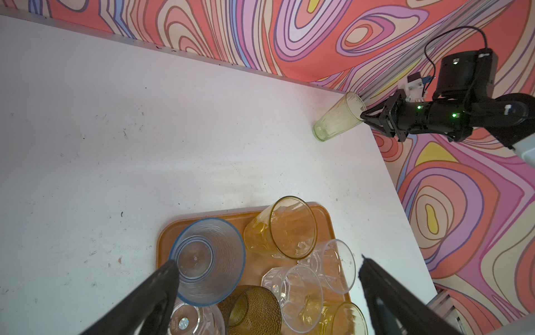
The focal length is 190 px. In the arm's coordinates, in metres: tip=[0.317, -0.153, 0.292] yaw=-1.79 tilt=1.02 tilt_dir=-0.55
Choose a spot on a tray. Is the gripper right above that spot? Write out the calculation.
Tray: pixel (259, 264)
Spot straight below the gripper: (189, 269)
Offset right in the image ≈ 0.126 m
Offset up in the image ≈ 0.008 m
Image right, in the arm's axes = (cos(yaw), sin(yaw)) = (cos(-1.79), sin(-1.79)) = (-0.217, -0.976)
Image up, in the arm's axes = (-sin(yaw), cos(yaw)) = (0.976, -0.217)
Move = offset right · image right + offset up · image up = 0.126 · (-0.217, -0.976) + 0.008 · (0.976, -0.217) = (-0.020, -0.125) m
Goal = tip + move = (0.317, -0.153) + (-0.020, -0.125) = (0.297, -0.278) m
Length of the move = √((-0.020)² + (-0.125)²) = 0.127 m
Lined up (within 0.02 m)? 0.127 ≥ 0.02, so no
